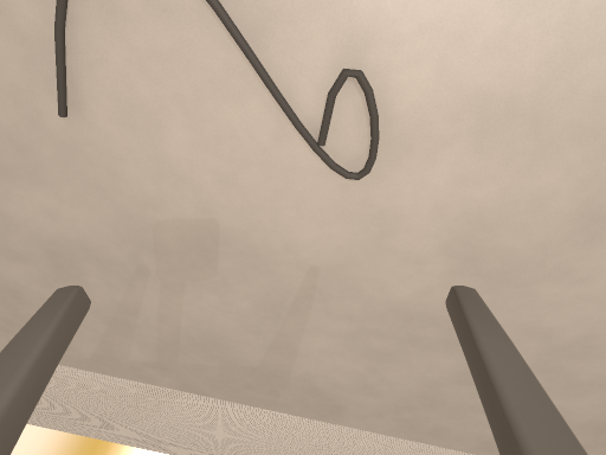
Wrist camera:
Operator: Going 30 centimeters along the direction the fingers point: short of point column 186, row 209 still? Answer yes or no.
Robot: No.
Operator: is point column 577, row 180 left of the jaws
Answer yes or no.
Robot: No.
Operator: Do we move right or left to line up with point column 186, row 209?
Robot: I'm going with left.
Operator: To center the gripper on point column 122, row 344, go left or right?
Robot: Left, that's it.
